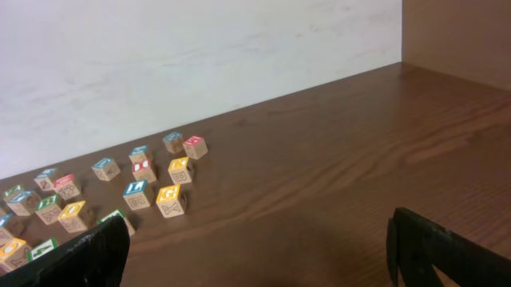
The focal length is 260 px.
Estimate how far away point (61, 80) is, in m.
0.512
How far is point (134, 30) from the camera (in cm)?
50.5
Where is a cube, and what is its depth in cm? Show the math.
Location: (105, 167)
Endpoints: (100, 160), (112, 178)
Apparent size = sqrt((112 - 100)^2 + (178 - 160)^2) = 22 px
True size: about 3.9 cm
Depth = focal length * true size / apparent size = 260 * 3.9 / 22 = 46.1 cm
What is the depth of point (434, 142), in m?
0.379
